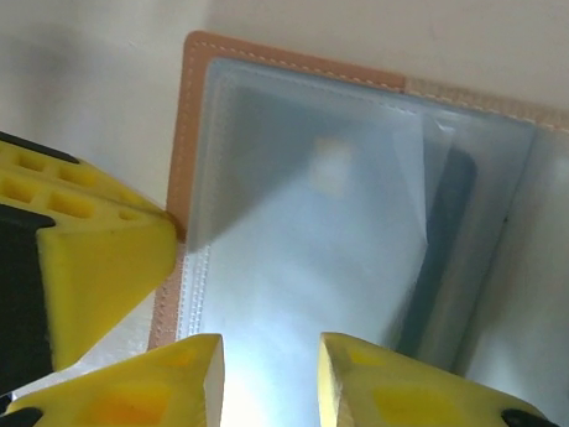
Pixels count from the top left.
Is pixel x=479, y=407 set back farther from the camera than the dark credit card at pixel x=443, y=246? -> Nope.
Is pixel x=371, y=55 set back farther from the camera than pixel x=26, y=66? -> Nope.
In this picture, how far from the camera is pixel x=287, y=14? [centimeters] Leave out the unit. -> 10.6
